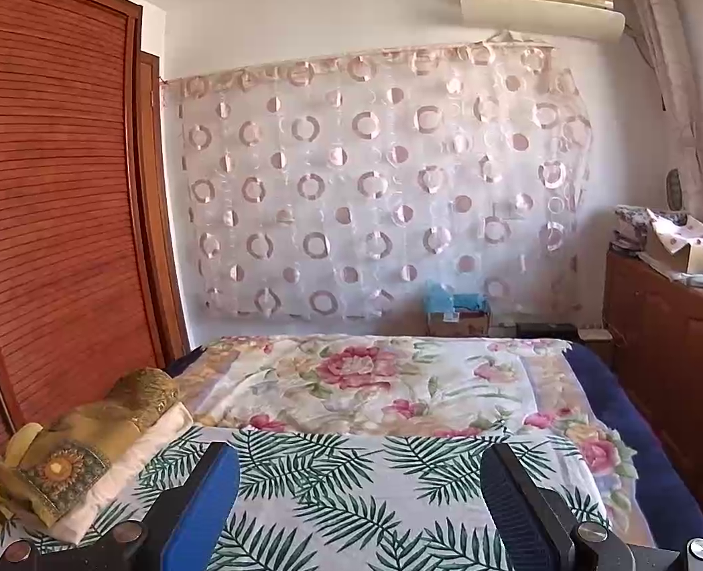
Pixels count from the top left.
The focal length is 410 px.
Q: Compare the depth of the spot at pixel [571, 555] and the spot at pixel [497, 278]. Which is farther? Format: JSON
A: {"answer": "spot at pixel [497, 278]"}
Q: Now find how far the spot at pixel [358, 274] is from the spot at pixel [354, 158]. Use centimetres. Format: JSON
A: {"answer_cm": 61}
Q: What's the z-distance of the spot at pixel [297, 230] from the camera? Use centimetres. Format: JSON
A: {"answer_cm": 218}
